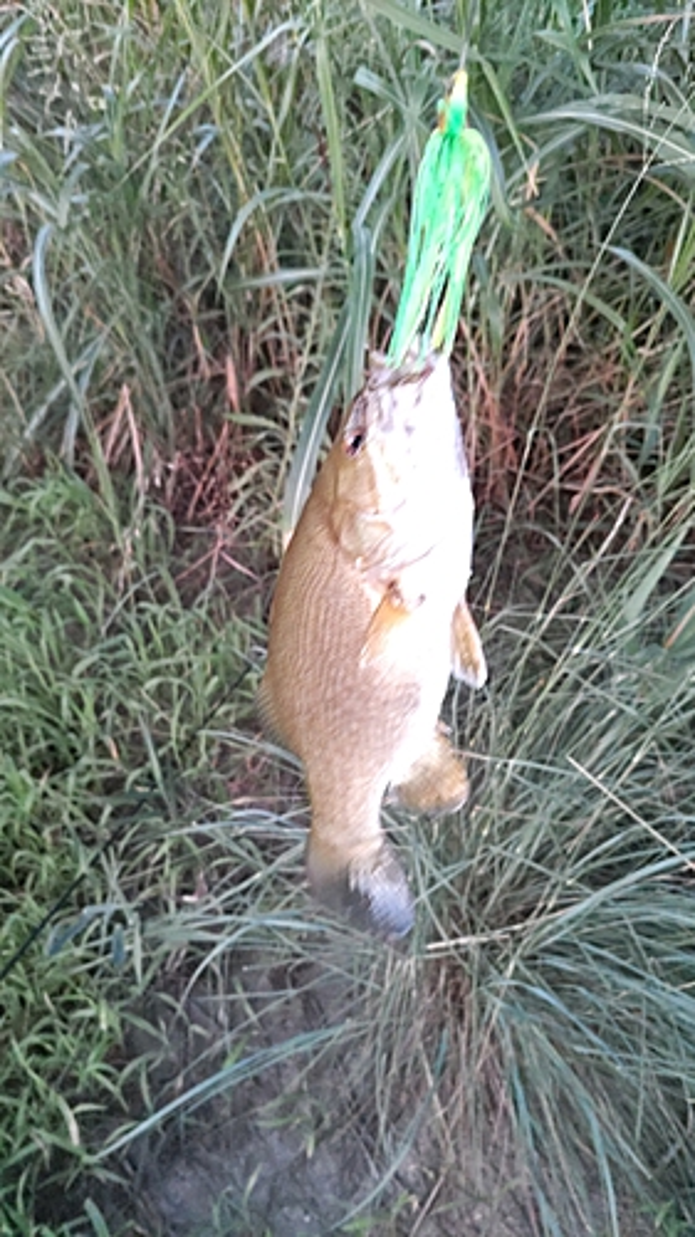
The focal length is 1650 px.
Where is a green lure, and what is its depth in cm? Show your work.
Pixel: (441, 231)
Edges: (421, 355), (466, 75)
Size in the image = √((466 - 421)² + (355 - 75)²) = 284 px
Physical size ≈ 11.5 cm
Distance = focal length · physical size / size in the image = 1650 · 11.5 / 284 = 66.8 cm
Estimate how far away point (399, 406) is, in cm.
72.6
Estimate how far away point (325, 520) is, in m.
0.789
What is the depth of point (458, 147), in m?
0.659
